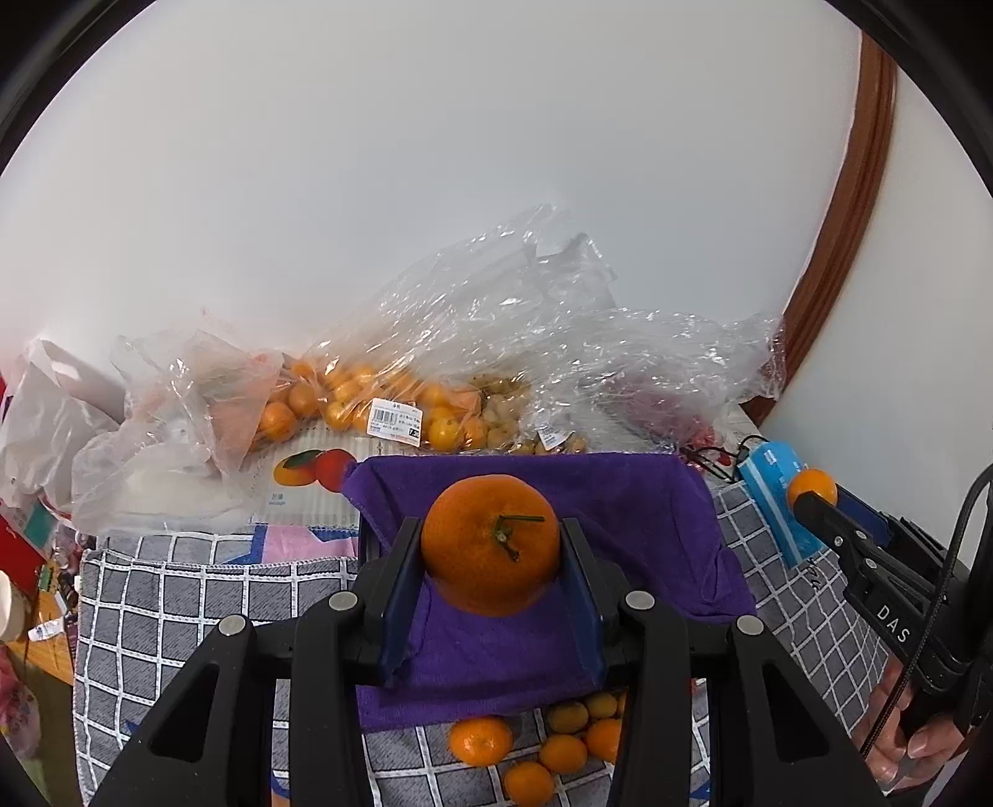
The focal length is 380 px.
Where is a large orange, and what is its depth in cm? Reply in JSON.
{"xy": [491, 531], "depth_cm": 9.6}
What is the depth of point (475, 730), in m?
0.18
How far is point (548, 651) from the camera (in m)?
0.25
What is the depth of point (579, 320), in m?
0.35
